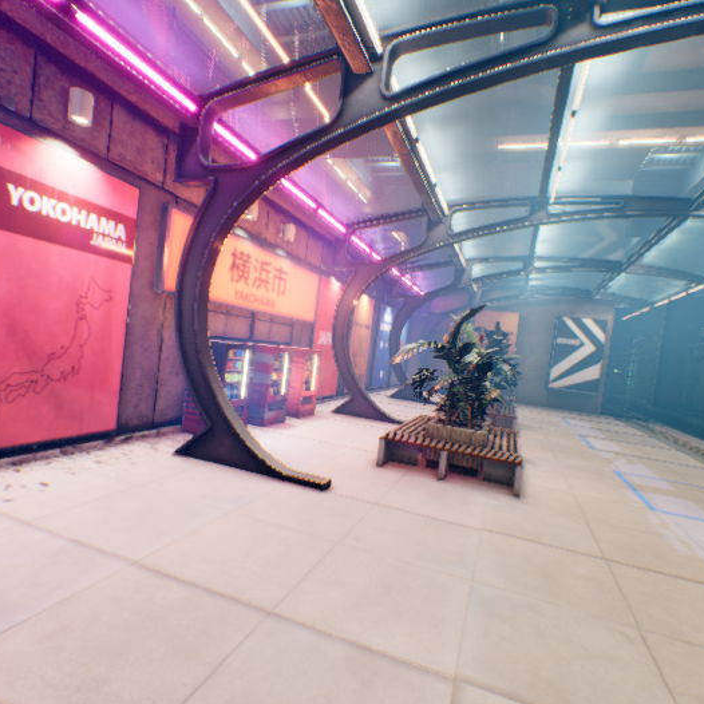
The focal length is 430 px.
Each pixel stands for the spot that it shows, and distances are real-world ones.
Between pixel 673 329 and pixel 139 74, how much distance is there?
46.5m

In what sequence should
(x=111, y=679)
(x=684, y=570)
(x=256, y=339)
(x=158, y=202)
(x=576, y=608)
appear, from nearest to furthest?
(x=111, y=679) → (x=576, y=608) → (x=684, y=570) → (x=158, y=202) → (x=256, y=339)

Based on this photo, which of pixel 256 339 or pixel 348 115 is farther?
pixel 256 339

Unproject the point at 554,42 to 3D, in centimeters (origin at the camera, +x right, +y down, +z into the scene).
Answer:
(266, -405, 571)

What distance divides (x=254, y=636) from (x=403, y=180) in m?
34.1

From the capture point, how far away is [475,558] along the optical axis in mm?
4905

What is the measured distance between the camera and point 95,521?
476 centimetres

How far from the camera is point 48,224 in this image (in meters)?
6.28

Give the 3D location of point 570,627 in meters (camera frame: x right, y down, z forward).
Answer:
(1.98, 2.49, 3.79)

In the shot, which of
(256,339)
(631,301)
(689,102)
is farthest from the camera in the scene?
(631,301)

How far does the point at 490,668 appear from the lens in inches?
124

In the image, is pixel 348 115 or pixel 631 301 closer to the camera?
pixel 348 115

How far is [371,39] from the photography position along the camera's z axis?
6.12 metres

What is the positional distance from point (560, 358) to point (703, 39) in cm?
1545

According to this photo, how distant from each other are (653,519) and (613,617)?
398cm

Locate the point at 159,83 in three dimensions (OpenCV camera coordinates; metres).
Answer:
(-2.93, -4.09, 6.70)

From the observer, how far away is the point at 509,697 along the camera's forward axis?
288 cm

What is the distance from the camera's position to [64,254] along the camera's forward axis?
21.4 ft

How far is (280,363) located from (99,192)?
5723mm

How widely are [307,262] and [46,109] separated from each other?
8473mm

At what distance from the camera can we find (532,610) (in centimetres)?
397

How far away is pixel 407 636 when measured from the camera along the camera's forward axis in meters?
3.41
